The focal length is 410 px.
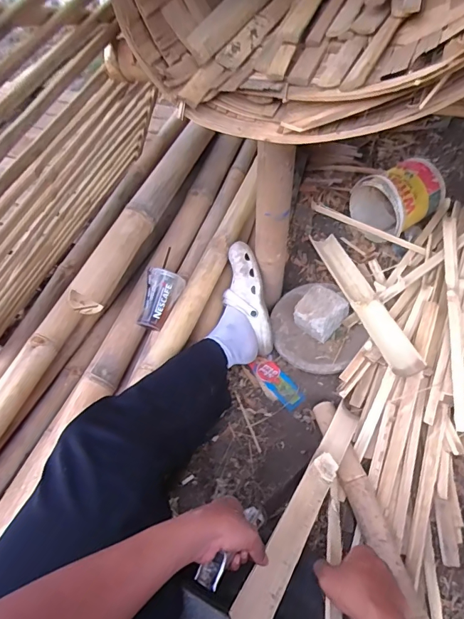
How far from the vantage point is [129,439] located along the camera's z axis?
0.561 meters

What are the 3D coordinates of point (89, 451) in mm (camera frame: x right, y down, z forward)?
(-183, 182, 524)

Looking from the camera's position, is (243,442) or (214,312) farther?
(214,312)

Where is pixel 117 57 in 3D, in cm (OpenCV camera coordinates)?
(-19.7, -43.3, 70.1)

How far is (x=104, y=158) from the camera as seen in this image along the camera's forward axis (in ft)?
3.236

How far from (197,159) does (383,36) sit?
717 millimetres

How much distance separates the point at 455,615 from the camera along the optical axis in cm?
69.6

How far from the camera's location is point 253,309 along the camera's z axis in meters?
0.942

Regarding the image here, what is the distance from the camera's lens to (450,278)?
0.929 metres

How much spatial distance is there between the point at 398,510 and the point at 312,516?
0.246 m

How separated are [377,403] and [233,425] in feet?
1.046

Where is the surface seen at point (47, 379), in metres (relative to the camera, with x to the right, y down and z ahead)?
(-0.387, 0.147, 0.855)

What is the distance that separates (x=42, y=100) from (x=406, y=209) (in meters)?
0.879

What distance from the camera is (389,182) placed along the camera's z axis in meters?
1.020

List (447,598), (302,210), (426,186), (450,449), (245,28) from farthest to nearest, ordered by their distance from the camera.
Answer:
(302,210)
(426,186)
(450,449)
(447,598)
(245,28)

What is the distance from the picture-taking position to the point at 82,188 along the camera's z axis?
940mm

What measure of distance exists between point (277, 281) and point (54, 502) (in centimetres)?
65.6

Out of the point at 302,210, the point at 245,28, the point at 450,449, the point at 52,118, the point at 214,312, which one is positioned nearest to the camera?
the point at 245,28

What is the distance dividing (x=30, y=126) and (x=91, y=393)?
1.587 ft

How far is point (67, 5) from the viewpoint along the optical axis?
51.7 centimetres

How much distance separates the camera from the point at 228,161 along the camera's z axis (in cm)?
120.2

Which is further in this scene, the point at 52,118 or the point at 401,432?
the point at 401,432

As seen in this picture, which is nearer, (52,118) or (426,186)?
(52,118)
